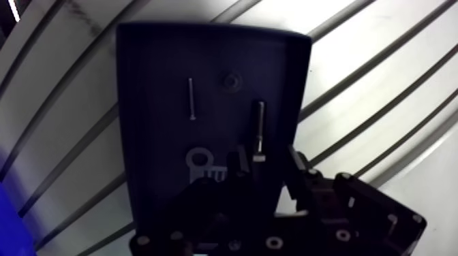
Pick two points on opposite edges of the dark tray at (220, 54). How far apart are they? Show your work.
True size ≈ 12.5 cm
Edge pixels: (120, 125), (296, 125)
Apparent size = 296 - 120 = 176 px
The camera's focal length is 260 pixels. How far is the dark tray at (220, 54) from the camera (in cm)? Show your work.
Depth = focal length * true size / apparent size = 260 * 12.5 / 176 = 18.5 cm
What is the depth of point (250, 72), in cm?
18.4
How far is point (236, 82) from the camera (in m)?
0.186
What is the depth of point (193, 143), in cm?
21.1
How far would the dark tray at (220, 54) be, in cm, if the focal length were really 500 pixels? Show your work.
Depth = focal length * true size / apparent size = 500 * 12.5 / 176 = 35.5 cm
